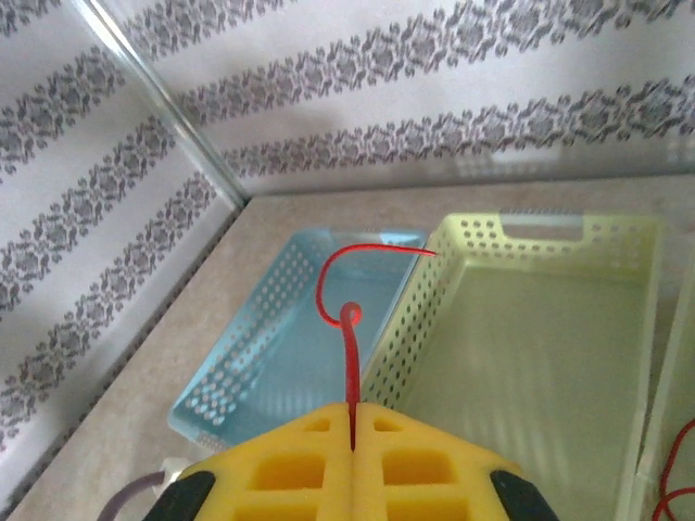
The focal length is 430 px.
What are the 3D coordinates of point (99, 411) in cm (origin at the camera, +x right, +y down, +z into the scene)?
(-38.5, 22.8, 65.6)

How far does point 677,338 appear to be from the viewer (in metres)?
0.295

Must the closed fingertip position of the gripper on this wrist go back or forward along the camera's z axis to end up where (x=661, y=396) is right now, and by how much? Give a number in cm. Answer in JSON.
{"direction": "forward", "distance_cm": 18.2}

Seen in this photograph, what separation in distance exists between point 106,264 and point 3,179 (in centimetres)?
19.3

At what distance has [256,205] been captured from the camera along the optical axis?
878mm

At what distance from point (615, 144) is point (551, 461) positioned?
1.265 feet

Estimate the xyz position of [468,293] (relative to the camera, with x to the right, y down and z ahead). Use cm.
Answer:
(14.1, 3.3, 49.7)

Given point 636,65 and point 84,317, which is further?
point 84,317

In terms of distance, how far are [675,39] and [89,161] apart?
2.654 feet

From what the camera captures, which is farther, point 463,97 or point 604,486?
point 463,97

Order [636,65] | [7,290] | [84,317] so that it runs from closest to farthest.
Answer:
[636,65]
[7,290]
[84,317]

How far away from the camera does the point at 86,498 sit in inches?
21.57

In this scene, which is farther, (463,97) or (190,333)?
(190,333)

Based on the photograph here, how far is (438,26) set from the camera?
1.640 ft

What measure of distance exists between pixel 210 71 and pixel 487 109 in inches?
17.92

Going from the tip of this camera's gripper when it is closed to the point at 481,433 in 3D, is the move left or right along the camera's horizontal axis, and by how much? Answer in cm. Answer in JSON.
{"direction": "right", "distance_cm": 12.1}

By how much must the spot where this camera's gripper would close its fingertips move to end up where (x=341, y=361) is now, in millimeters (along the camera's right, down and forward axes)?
(-8, 81, 419)

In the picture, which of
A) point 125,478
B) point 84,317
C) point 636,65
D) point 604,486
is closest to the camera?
point 604,486

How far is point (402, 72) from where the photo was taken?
56.5cm

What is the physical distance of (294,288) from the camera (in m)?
0.598

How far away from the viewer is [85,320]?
0.718m

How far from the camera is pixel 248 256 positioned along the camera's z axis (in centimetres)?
76.3

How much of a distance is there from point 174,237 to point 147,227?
5.9 cm

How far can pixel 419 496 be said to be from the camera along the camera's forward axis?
5.8cm

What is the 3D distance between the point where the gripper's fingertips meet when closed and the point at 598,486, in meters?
0.329

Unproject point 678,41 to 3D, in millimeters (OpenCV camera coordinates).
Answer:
(323, -218, 414)

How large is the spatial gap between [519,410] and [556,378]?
46mm
